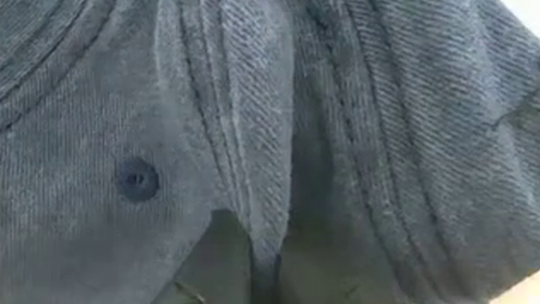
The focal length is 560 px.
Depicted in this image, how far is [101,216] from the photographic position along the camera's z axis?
10.9cm

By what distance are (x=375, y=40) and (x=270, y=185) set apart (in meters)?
0.03

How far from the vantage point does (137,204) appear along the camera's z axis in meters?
0.11

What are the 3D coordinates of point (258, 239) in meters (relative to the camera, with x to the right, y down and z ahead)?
(-0.002, 0.014, 0.090)

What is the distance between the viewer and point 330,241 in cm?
10.9

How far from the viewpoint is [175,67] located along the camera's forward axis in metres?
0.10

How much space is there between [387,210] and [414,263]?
0.01m

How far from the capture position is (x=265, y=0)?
96mm

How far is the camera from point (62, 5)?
10.2 cm

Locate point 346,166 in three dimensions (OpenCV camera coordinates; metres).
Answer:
(0.014, 0.003, 0.106)

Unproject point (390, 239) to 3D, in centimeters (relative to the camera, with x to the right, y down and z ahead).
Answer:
(2.2, 1.6, 10.7)

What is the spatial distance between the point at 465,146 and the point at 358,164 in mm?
19

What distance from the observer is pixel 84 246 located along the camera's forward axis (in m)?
0.11

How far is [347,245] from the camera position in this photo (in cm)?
11.0

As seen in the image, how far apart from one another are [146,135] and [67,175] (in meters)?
0.02

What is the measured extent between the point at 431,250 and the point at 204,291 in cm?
5.3

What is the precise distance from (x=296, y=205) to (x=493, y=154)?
0.04 metres

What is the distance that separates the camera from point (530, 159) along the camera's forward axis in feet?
0.36
